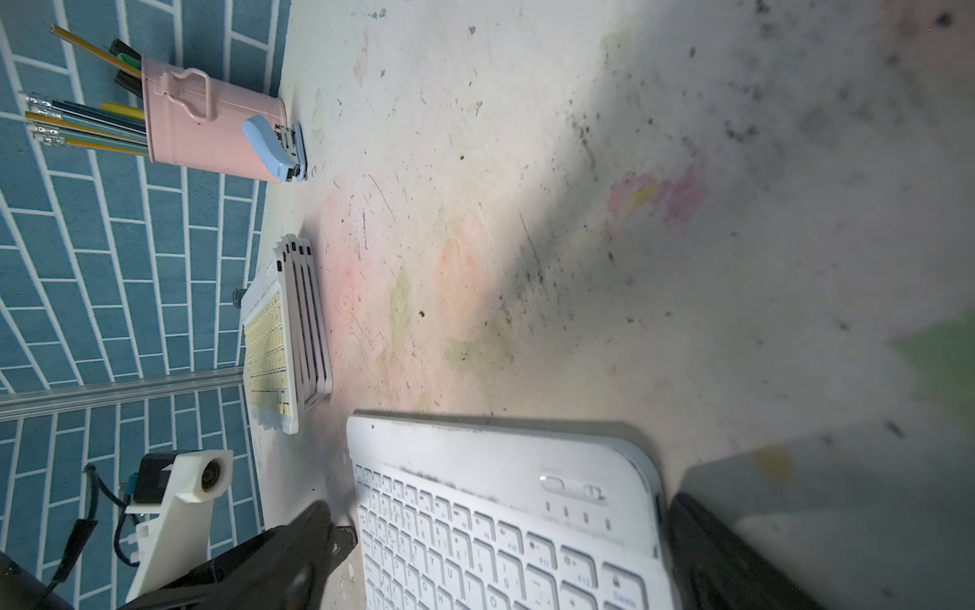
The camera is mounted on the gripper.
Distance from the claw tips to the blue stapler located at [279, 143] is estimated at 38 cm.
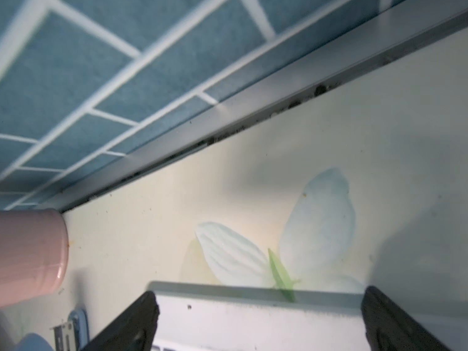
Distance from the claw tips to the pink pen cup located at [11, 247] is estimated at 25 cm.
